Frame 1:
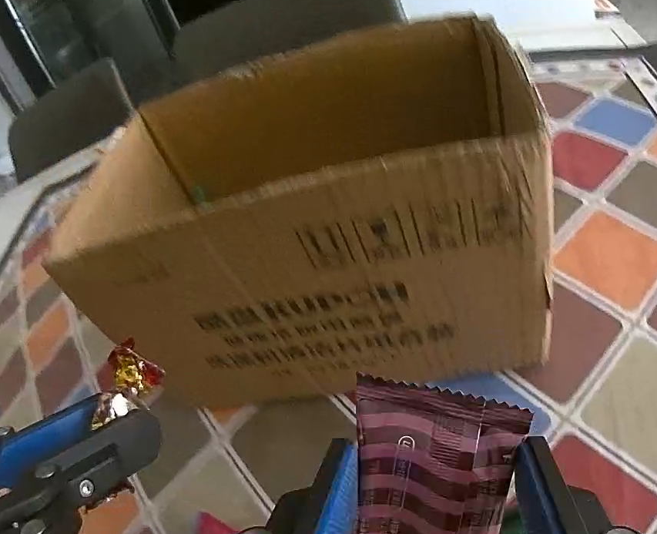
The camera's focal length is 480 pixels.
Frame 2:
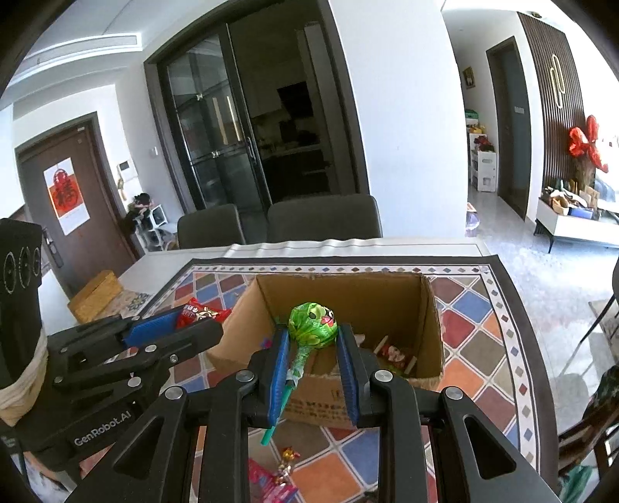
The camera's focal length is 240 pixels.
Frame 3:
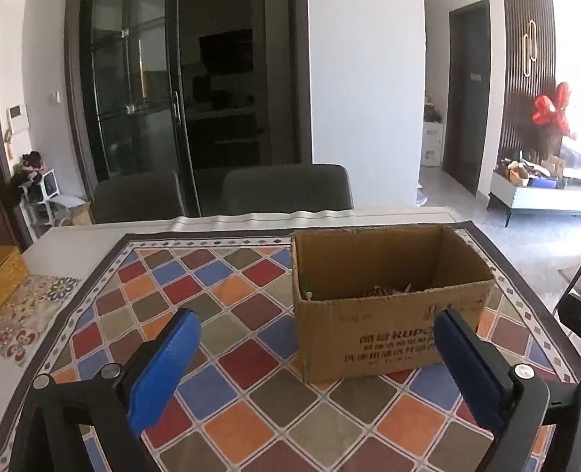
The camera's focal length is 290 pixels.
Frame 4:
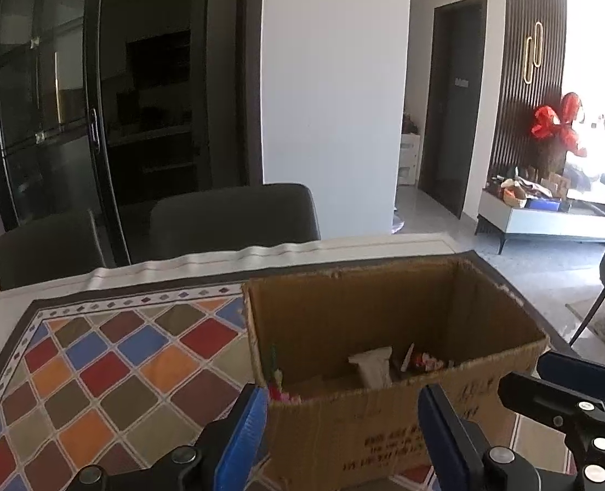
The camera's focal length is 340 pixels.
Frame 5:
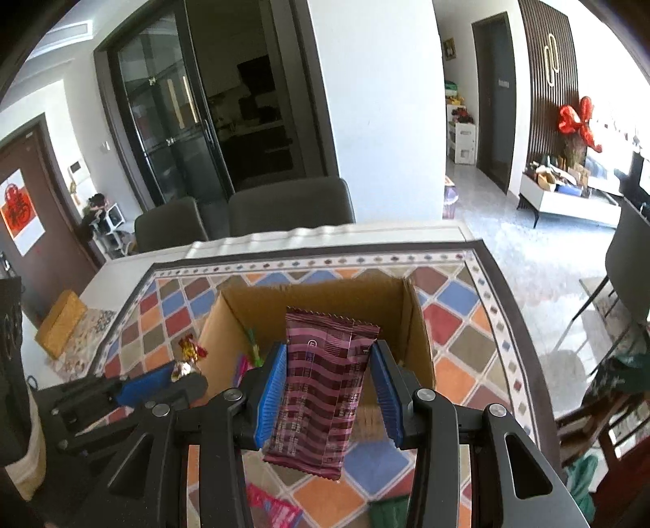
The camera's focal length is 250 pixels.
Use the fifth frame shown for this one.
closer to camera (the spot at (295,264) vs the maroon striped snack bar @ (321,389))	the maroon striped snack bar @ (321,389)
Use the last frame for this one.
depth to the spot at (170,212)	0.79 m
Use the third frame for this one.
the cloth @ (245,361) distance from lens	0.39 m
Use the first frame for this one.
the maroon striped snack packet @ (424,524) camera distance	0.11 m
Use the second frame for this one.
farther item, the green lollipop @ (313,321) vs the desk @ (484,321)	the desk
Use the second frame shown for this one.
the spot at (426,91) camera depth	0.88 m
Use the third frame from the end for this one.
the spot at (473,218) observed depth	2.14 m
